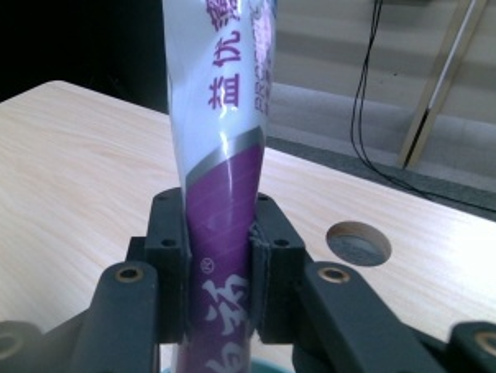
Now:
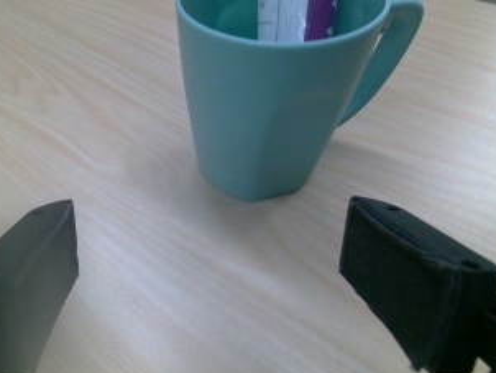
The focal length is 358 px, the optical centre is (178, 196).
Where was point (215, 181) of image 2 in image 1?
out of view
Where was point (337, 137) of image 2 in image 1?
out of view
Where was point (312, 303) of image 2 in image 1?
out of view
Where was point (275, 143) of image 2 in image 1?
out of view
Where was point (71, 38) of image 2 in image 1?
[11, 276]
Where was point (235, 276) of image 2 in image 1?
out of view
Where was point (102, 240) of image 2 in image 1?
out of view
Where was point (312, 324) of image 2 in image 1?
out of view
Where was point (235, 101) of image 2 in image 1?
out of view
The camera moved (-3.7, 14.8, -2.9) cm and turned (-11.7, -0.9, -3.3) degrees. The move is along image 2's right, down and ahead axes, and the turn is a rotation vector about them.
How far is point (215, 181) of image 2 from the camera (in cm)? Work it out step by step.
In image 1: out of view, so can't triangulate
Depth by eye: about 20.6 cm
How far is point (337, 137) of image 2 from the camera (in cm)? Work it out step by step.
In image 1: out of view, so can't triangulate
Depth by eye: about 23.4 cm
